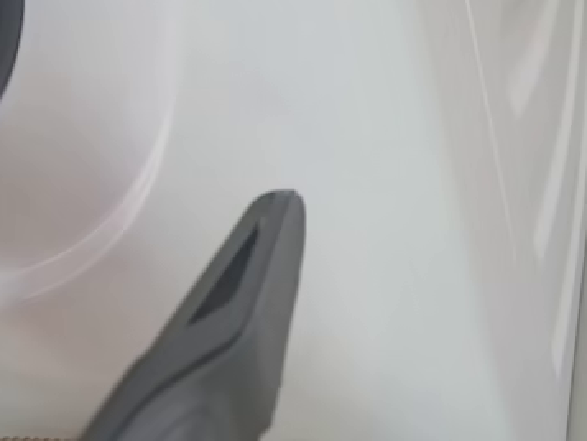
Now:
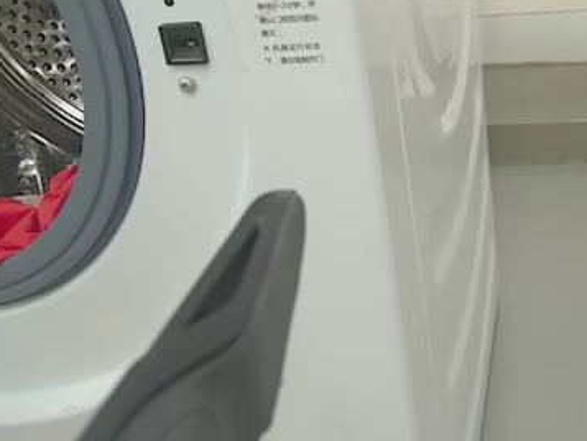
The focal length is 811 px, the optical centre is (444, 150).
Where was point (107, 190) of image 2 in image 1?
out of view
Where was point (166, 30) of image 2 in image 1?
out of view
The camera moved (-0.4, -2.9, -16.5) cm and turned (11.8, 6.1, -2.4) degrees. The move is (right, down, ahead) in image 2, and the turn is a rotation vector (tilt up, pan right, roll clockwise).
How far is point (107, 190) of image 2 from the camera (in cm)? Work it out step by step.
Same point in image 1: out of view, so can't triangulate
Estimated depth ≈ 41.6 cm
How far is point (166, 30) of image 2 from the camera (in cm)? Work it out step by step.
Same point in image 1: out of view, so can't triangulate
Estimated depth ≈ 37.1 cm
